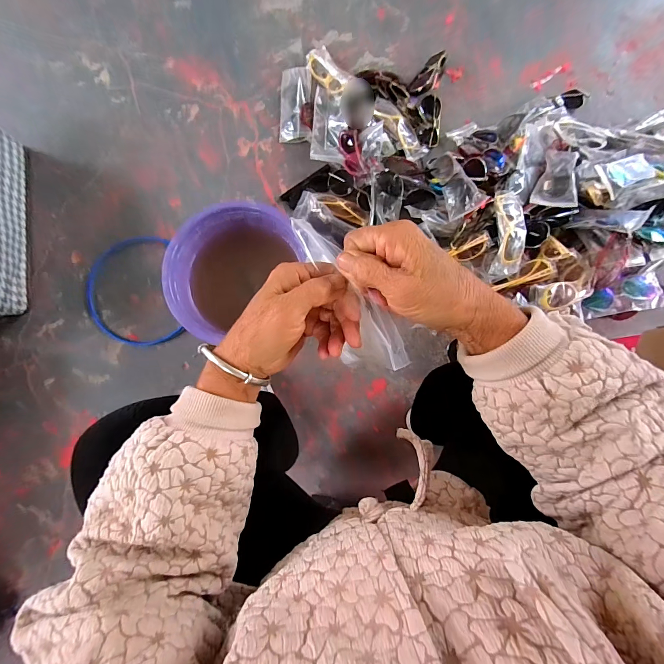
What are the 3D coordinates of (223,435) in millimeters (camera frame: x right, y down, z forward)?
(-79, 75, 242)

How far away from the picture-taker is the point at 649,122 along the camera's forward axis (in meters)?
0.742

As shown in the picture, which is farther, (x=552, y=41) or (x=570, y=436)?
(x=552, y=41)

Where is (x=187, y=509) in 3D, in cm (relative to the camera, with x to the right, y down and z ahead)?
(-9.9, 12.2, 22.9)

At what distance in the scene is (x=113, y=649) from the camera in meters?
0.179

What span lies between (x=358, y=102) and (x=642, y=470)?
0.855m

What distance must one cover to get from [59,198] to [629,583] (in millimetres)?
1115

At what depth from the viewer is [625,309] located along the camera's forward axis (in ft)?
2.345

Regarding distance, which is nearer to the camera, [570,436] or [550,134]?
[570,436]

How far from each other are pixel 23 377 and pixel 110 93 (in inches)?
28.38

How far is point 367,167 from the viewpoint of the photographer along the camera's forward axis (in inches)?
29.80

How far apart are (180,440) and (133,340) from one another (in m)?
0.619

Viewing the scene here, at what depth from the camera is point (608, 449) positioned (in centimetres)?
22.2

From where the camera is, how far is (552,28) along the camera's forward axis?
2.808ft

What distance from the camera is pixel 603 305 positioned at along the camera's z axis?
0.723m

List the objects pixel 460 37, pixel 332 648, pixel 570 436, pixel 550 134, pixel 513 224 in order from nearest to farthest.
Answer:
1. pixel 332 648
2. pixel 570 436
3. pixel 513 224
4. pixel 550 134
5. pixel 460 37

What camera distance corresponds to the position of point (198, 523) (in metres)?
0.233

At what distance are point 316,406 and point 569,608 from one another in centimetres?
60.1

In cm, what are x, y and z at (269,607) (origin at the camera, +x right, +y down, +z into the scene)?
(-3.3, 14.8, 17.9)

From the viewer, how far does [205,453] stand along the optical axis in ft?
0.749

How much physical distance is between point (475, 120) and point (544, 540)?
0.902 m

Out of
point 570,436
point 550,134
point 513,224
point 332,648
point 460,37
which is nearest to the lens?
point 332,648
